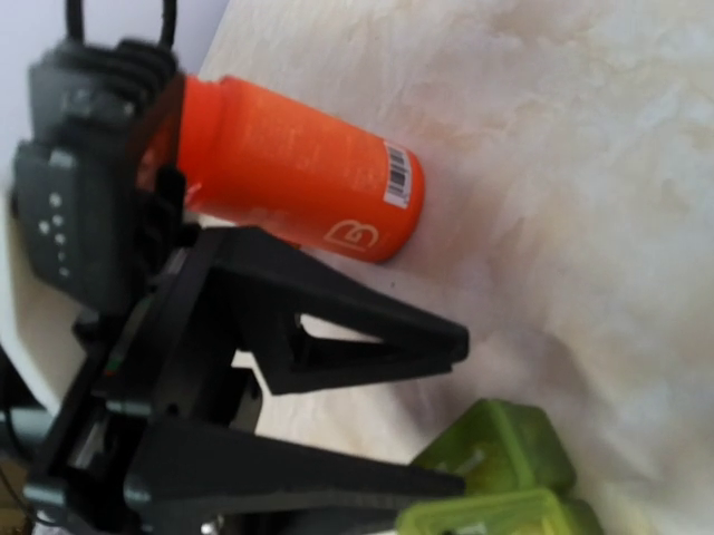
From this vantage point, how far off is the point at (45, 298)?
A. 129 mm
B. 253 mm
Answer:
A. 129 mm
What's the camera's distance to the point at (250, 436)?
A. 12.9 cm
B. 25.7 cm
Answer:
A. 12.9 cm
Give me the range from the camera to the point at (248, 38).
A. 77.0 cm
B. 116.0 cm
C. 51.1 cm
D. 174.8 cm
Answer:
C. 51.1 cm
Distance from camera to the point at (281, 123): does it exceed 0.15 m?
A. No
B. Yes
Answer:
B. Yes
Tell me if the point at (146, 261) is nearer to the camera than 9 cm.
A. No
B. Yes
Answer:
A. No
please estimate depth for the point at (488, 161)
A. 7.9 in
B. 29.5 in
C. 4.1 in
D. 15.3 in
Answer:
A. 7.9 in
